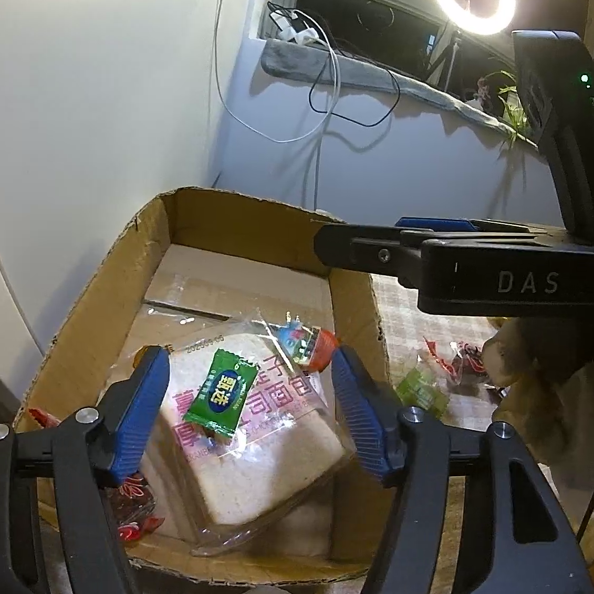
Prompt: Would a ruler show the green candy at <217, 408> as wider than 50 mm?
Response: No.

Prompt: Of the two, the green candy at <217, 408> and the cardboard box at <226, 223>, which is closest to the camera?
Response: the green candy

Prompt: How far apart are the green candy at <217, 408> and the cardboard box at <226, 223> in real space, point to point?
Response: My estimate is 17.9 cm.

